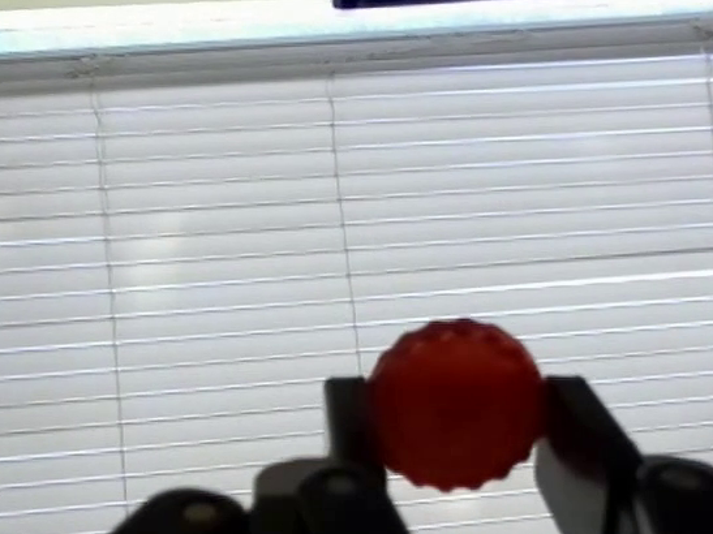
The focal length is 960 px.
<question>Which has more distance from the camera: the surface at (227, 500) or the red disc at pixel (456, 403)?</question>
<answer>The red disc at pixel (456, 403)</answer>
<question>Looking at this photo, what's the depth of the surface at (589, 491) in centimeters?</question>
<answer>14.2 cm</answer>
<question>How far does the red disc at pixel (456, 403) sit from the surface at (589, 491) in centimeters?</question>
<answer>2.7 cm</answer>
